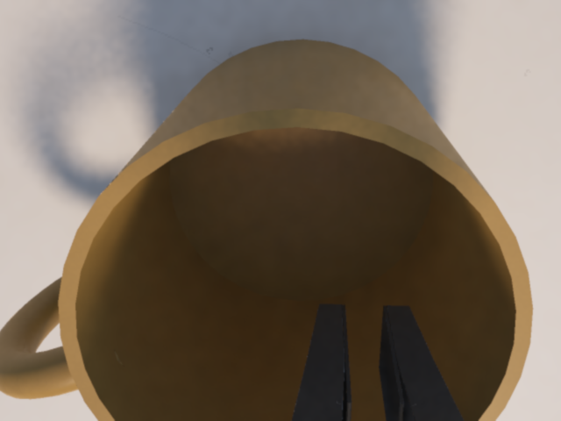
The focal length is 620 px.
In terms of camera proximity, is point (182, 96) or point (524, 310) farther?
point (182, 96)

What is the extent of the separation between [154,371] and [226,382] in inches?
0.88

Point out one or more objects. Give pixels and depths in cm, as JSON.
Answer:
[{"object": "mug", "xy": [274, 248], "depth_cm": 19.5}]

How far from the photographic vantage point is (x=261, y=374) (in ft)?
0.54

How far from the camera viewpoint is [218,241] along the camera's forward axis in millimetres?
195

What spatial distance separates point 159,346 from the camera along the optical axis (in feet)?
0.49

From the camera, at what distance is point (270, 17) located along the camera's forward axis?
173 millimetres

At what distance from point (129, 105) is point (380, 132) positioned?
10.7 cm

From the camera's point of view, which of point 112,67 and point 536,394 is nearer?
point 112,67

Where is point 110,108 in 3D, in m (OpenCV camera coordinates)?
(-0.050, -0.030, 0.185)

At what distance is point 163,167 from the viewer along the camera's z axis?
6.89 inches

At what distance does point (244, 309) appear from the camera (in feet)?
0.62

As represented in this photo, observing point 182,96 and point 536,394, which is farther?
point 536,394

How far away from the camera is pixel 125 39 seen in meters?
0.18

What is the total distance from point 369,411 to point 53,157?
11.9cm

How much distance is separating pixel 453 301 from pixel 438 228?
3.0 cm

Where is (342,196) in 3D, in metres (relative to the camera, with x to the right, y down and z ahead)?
(0.019, -0.004, 0.187)

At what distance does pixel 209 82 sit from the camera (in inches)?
5.65
